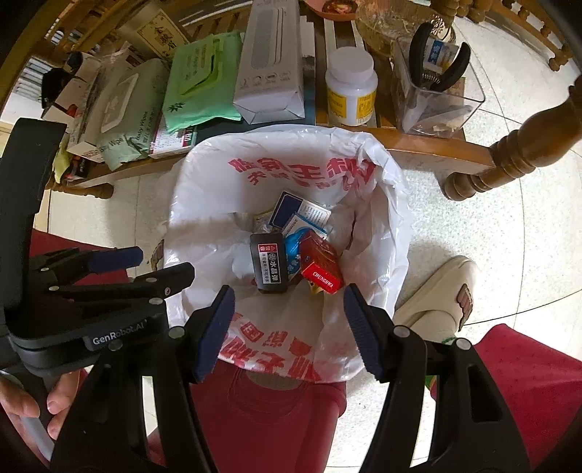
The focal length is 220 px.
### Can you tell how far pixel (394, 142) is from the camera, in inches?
8.5 inches

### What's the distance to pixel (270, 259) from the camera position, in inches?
12.8 inches

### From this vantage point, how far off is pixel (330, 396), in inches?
11.9 inches

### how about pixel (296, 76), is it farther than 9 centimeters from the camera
yes

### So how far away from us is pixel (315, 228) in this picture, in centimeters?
33.5 centimeters

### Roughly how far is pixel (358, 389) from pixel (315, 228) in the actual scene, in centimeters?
35.6 centimeters

